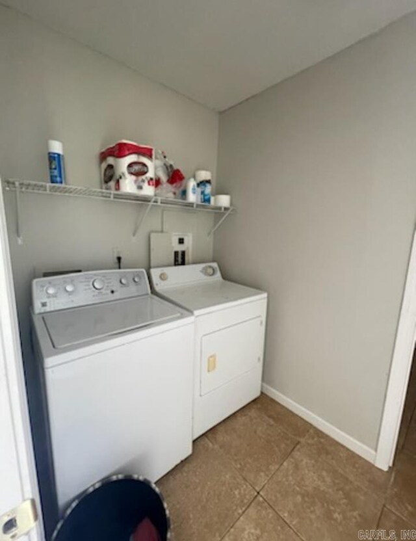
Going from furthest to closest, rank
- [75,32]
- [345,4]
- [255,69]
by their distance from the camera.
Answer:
[255,69] > [75,32] > [345,4]

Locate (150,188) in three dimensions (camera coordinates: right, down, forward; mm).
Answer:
(-355, -507, 1518)

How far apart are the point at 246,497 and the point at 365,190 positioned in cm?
180

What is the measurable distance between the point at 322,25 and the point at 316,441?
2457 millimetres

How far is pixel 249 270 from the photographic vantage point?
6.94 feet

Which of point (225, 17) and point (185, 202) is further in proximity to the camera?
point (185, 202)

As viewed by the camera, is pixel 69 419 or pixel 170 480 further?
pixel 170 480

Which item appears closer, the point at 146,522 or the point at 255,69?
the point at 146,522

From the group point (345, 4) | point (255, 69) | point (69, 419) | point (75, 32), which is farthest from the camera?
point (255, 69)

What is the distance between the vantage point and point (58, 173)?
132 cm

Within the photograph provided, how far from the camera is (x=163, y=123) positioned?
1.91 metres

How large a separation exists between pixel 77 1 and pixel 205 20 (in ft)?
2.08

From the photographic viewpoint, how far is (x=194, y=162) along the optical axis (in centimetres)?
216

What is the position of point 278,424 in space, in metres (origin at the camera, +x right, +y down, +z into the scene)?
(0.51, 1.11, 1.77)

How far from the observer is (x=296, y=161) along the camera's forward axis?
67.9 inches

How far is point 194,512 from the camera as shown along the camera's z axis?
1.23 m

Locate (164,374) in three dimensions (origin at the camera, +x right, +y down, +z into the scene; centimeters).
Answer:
(-22, 53, 125)

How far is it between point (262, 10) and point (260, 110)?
0.70 metres

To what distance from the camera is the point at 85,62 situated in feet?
4.95

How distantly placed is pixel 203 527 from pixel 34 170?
205cm

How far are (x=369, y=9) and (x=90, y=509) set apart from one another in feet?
8.52

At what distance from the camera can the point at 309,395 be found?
1.79 meters

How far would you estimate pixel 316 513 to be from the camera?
1226 mm
